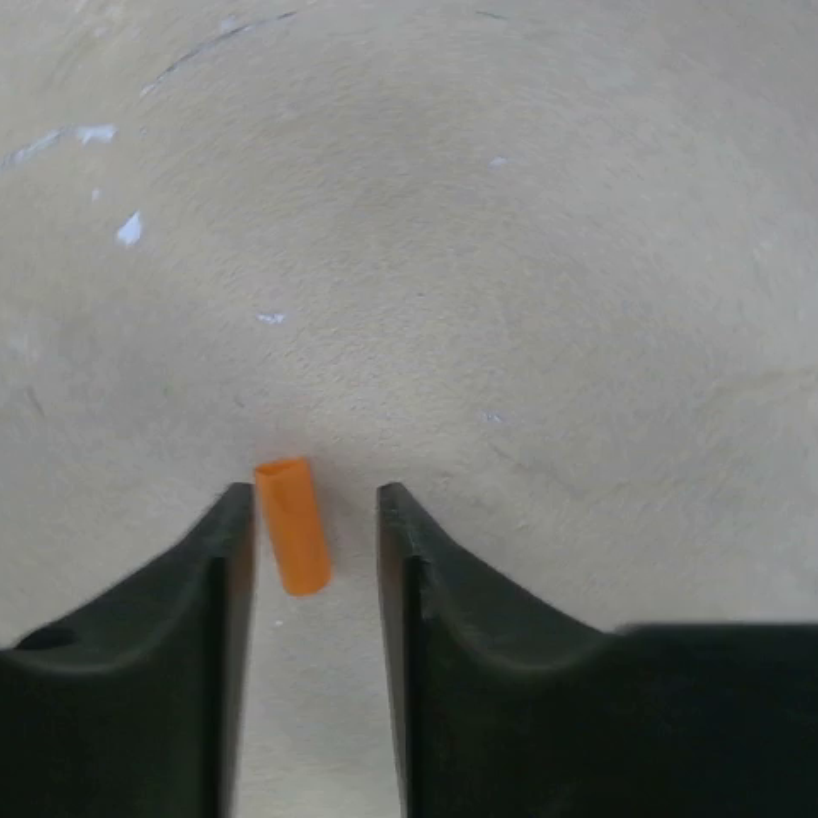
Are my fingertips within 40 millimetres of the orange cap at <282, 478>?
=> yes
